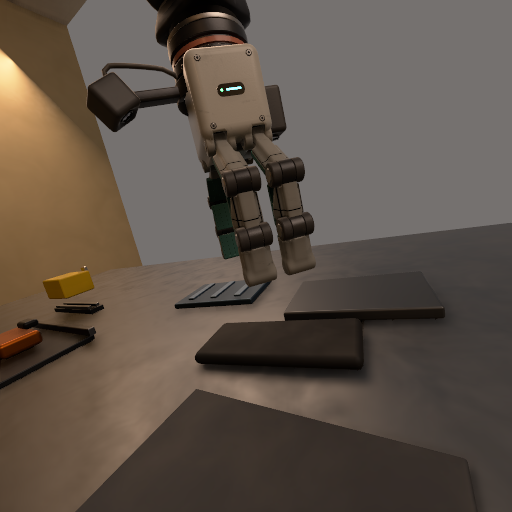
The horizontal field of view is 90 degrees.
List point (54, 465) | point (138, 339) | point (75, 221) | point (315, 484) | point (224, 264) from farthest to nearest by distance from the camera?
point (75, 221) → point (224, 264) → point (138, 339) → point (54, 465) → point (315, 484)

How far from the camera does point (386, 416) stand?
0.157 m

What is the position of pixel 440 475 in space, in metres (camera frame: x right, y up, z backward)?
(0.084, -0.100, -0.117)

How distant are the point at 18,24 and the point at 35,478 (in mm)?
3438

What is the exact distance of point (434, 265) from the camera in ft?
1.236

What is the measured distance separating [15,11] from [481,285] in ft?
11.824

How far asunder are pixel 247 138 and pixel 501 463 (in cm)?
22.7

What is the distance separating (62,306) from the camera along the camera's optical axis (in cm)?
60.8

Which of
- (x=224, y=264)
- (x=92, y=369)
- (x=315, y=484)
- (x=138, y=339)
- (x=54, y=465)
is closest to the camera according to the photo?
(x=315, y=484)

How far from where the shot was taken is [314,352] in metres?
0.214

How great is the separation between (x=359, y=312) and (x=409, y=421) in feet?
0.414

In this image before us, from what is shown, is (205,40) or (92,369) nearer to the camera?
(205,40)

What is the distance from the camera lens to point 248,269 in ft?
0.530

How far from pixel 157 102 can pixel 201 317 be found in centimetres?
28.2

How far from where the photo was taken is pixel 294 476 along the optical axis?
131 mm

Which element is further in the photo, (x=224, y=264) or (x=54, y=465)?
(x=224, y=264)

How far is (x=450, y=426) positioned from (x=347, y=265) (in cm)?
34.4

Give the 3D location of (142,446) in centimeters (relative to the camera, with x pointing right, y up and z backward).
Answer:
(-7.6, -12.7, -17.1)

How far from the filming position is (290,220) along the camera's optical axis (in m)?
0.158

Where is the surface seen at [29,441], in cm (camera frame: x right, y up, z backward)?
(-18.2, -14.9, -20.6)

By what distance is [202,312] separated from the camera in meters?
0.402

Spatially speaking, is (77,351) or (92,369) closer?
(92,369)

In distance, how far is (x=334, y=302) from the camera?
300 millimetres
